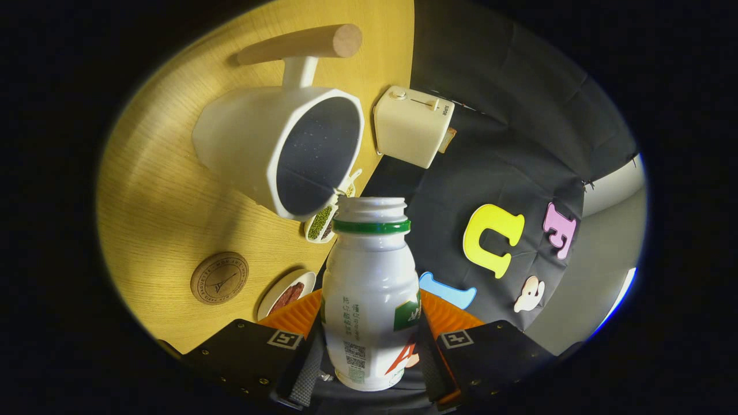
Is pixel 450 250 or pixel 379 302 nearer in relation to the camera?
pixel 379 302

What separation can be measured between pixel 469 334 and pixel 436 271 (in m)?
0.656

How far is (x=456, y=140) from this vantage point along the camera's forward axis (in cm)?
73.3

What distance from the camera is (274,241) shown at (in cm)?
25.9

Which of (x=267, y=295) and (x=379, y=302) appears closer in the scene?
(x=379, y=302)

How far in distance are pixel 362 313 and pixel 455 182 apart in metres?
0.742

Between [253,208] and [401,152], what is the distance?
36.6 centimetres

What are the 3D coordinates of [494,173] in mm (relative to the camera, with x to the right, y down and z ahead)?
(549, -217, 708)

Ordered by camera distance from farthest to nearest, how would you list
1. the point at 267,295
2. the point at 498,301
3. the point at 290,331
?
the point at 498,301, the point at 267,295, the point at 290,331

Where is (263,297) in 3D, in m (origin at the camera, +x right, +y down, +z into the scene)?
(-0.197, 0.170, 0.271)

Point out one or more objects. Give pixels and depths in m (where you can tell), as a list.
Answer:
- toaster (412, 124): 0.331 m
- round coaster (219, 278): 0.158 m
- white cup (277, 147)
- worktop (150, 191)
- bottle (369, 299): 0.079 m
- wooden tabletop (155, 213)

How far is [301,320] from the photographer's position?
0.085 m

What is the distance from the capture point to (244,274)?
0.205 meters

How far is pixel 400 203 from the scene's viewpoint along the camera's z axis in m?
0.091

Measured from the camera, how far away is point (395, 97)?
326 mm

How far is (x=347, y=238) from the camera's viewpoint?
8.7 cm

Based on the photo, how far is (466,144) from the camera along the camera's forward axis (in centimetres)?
72.9

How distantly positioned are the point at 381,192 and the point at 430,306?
2.054 ft
